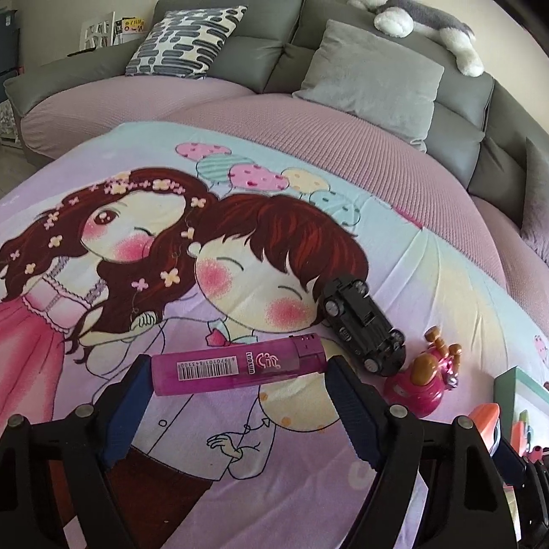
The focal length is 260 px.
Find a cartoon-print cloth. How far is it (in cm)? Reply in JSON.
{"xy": [262, 466], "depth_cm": 11.6}
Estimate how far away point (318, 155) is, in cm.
34.4
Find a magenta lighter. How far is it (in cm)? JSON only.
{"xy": [231, 366], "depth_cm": 10.6}
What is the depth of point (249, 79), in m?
0.706
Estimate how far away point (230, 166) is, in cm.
25.9
